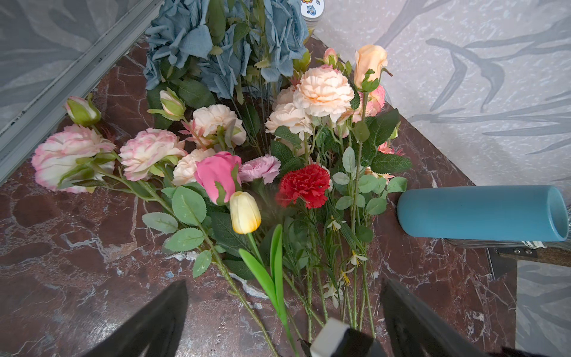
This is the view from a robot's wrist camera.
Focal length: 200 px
(1) Is the pointing axis of your fingers within 2cm of the red carnation?
Solution: no
(2) Estimate depth: the vase. A rough figure will do.
Solution: about 33cm
(3) Does the vase lie on the left-hand or right-hand side of the gripper?
Solution: right
(4) Tell me the gap between the fingertips and the deep pink rosebud @ (215, 167). A rough figure will do.
Solution: about 17cm
(5) Distance from the jaw tips to the red carnation along the approach axis? A rough figure will do.
Solution: about 16cm
(6) Let me know the depth of the yellow tulip @ (244, 211). A rough figure will do.
Solution: about 21cm
(7) In which lateral direction, left or right, does the yellow tulip @ (244, 211) sit relative to the gripper?
Solution: left
